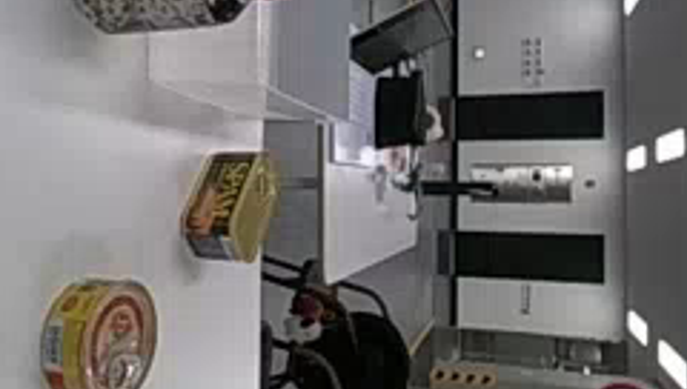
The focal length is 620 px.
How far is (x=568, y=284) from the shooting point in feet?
28.158

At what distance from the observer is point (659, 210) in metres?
7.077

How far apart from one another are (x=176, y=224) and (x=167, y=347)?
3.85 inches

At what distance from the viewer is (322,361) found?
170.8 centimetres

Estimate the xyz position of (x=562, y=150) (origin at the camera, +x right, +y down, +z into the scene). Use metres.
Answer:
(2.839, -0.590, 8.377)

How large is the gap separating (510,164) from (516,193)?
0.398m

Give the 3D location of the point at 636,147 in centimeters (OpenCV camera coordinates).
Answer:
(360.9, -59.6, 799.4)

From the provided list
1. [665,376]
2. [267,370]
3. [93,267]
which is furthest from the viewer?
[665,376]

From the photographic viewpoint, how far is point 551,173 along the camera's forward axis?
843.0cm

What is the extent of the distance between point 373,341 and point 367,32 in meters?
0.922

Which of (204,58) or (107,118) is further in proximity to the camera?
(204,58)

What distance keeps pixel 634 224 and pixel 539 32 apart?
107.59 inches

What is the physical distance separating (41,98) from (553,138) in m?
8.572

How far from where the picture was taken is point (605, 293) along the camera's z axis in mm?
8494

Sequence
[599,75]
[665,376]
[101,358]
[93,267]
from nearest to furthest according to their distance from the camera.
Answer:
[101,358] → [93,267] → [665,376] → [599,75]

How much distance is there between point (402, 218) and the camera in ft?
6.827

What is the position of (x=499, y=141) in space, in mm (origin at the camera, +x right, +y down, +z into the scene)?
(2069, -720, 8532)

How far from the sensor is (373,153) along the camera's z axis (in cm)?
167.7

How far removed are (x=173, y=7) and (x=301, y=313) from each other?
1.550 metres

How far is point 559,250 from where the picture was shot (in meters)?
8.555

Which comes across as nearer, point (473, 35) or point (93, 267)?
point (93, 267)

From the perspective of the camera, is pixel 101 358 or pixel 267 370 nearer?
pixel 101 358

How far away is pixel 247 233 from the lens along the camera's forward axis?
1.688 feet
